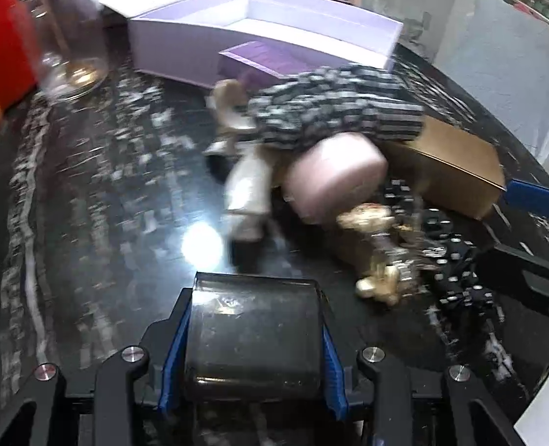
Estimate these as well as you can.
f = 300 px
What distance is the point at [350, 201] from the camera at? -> 13.2 cm.
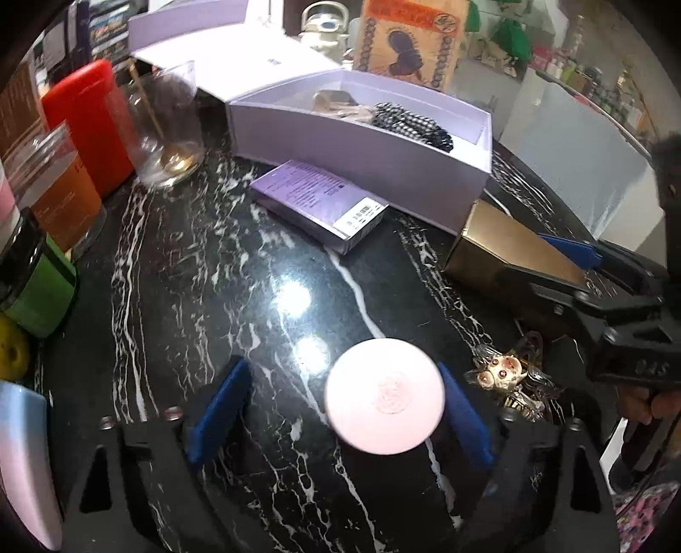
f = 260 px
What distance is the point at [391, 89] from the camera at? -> 28.4 cm.
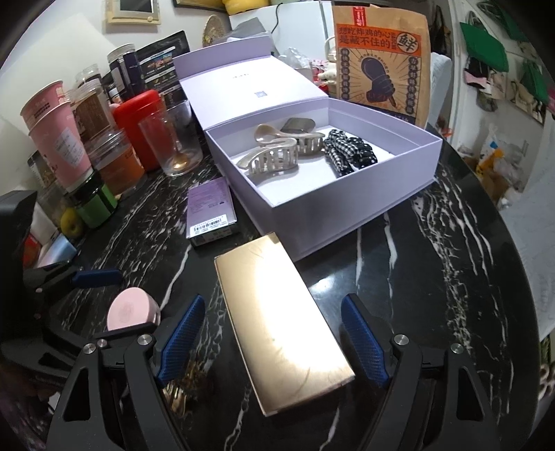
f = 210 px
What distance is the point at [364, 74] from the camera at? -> 24.6 cm.
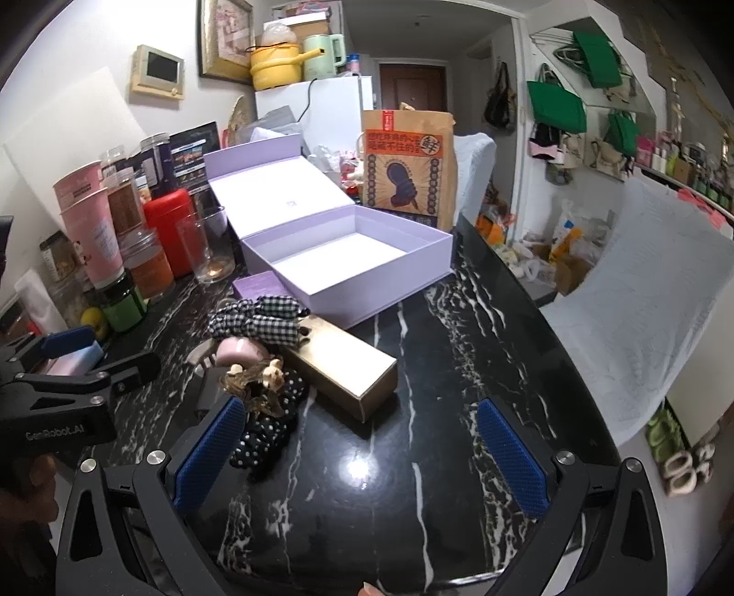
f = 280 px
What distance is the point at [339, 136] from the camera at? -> 103.5 cm.
